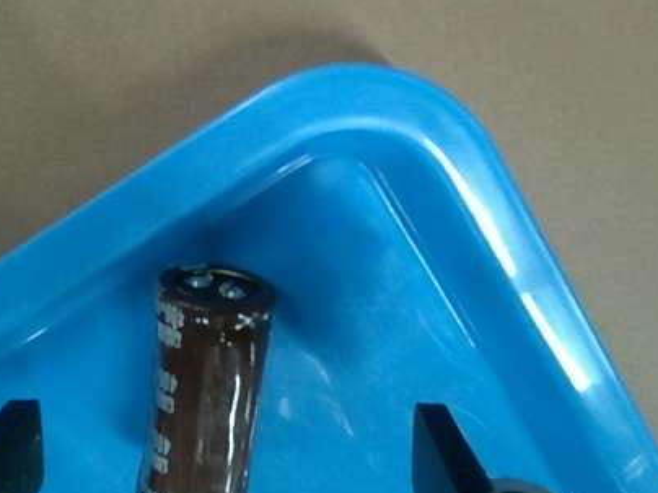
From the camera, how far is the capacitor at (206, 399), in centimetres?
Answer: It's 14.5 cm away.
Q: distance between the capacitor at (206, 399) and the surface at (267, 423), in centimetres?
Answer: roughly 4.3 cm
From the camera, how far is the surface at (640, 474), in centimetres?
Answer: Approximately 16.5 cm.
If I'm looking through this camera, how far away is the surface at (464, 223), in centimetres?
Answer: Somewhere near 14.4 cm.
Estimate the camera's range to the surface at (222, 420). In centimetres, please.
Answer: 14.8 cm, roughly.
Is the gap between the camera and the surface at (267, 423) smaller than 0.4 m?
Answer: Yes.
